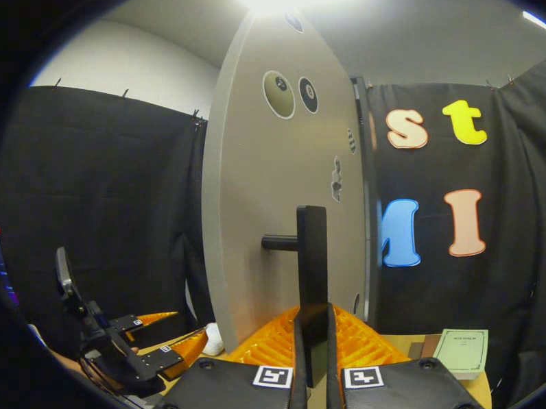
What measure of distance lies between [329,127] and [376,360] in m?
0.274

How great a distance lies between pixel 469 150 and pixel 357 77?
66.3 cm

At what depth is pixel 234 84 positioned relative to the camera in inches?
4.86

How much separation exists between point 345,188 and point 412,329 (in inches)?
33.08

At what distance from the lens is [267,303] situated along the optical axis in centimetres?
12.8

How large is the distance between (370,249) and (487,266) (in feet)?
2.201

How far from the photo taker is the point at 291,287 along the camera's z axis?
15.2 centimetres

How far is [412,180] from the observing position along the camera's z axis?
0.751m

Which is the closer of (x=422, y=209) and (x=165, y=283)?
(x=422, y=209)

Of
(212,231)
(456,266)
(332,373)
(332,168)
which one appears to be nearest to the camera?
(332,373)

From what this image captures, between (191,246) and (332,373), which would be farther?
(191,246)

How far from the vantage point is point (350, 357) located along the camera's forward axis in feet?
0.229

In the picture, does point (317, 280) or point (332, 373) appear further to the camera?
point (317, 280)

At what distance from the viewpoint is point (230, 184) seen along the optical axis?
11.9cm

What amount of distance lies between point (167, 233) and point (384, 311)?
1.086 m

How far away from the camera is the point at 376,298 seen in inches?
14.10

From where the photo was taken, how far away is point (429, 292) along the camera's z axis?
635mm

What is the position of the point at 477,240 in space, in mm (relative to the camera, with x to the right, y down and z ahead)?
(779, 154, 561)

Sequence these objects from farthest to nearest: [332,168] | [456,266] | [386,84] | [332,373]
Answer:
1. [386,84]
2. [456,266]
3. [332,168]
4. [332,373]

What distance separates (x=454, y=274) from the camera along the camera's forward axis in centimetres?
59.3

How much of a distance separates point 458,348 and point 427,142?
2.974 feet

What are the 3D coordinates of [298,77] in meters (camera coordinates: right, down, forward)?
(0.020, -0.155, 0.199)

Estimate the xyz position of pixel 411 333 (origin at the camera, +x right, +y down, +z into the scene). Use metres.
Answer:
(0.548, 0.618, 0.627)
